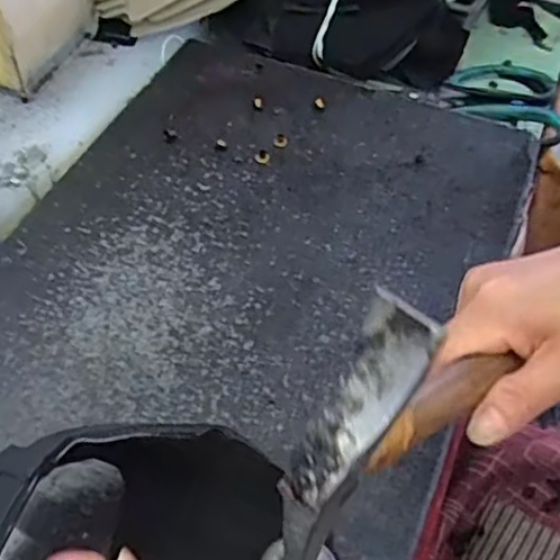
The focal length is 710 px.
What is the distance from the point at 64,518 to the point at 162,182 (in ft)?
0.787

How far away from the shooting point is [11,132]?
1.732 feet

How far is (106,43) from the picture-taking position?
600 millimetres

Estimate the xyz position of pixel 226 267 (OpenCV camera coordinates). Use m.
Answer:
(-0.035, -0.008, 0.458)

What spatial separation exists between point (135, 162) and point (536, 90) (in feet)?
1.179

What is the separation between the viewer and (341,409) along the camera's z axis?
245mm

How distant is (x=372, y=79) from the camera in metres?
0.614

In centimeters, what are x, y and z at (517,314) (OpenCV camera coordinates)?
(9.7, 1.3, 30.5)

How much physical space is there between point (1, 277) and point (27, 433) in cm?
11.3

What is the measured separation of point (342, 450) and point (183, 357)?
190 millimetres

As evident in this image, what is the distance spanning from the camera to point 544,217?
0.640 m

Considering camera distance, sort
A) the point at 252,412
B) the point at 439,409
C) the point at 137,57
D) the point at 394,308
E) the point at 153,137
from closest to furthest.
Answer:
1. the point at 394,308
2. the point at 439,409
3. the point at 252,412
4. the point at 153,137
5. the point at 137,57

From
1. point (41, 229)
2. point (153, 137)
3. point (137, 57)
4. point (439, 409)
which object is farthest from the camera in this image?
point (137, 57)

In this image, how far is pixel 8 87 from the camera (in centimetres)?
54.1

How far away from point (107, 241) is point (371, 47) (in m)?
0.288

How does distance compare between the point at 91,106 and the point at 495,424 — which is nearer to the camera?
the point at 495,424

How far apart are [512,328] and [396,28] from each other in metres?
0.367

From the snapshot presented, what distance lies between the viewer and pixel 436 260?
0.470 m

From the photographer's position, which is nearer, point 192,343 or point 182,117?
point 192,343

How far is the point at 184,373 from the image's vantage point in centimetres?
40.8

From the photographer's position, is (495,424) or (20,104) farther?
(20,104)

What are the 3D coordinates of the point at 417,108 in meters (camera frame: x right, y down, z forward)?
(0.109, -0.137, 0.571)

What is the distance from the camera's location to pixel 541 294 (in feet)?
1.008
